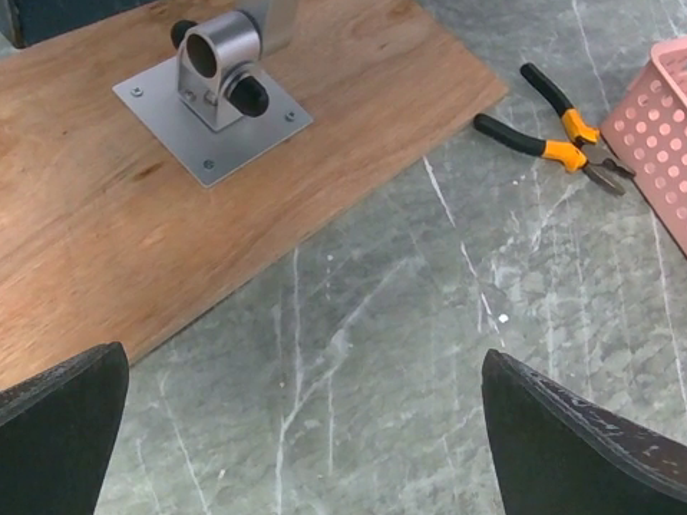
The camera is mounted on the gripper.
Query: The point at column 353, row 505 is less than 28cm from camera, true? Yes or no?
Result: No
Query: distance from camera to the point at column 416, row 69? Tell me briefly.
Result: From the lens, the point at column 416, row 69 is about 51.0cm away.
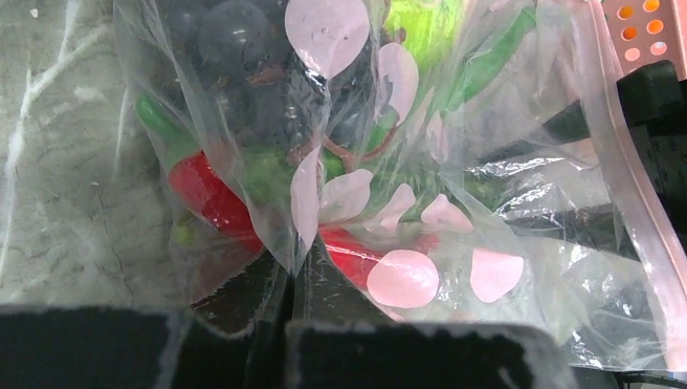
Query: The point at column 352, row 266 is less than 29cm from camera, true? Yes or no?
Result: Yes
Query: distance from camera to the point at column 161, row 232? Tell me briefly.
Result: From the lens, the point at column 161, row 232 is about 16.4cm away.
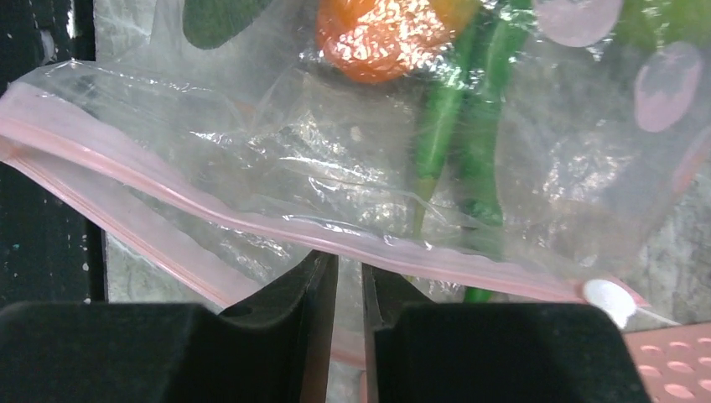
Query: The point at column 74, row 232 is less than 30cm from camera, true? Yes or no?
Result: Yes
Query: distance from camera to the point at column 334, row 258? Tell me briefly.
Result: From the lens, the point at column 334, row 258 is about 12.9cm away.
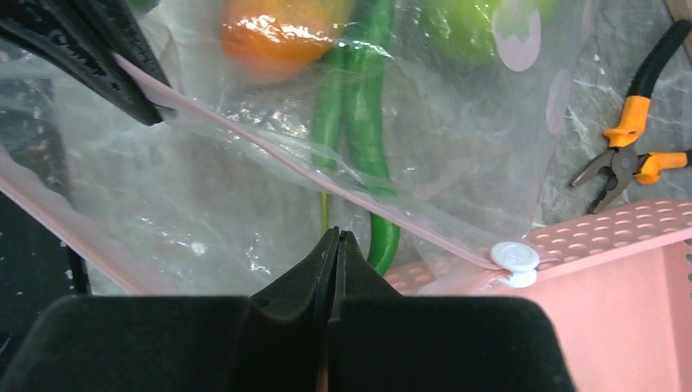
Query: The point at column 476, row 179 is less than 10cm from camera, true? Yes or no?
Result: No
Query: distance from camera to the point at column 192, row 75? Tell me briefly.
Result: From the lens, the point at column 192, row 75 is about 22.0cm away.
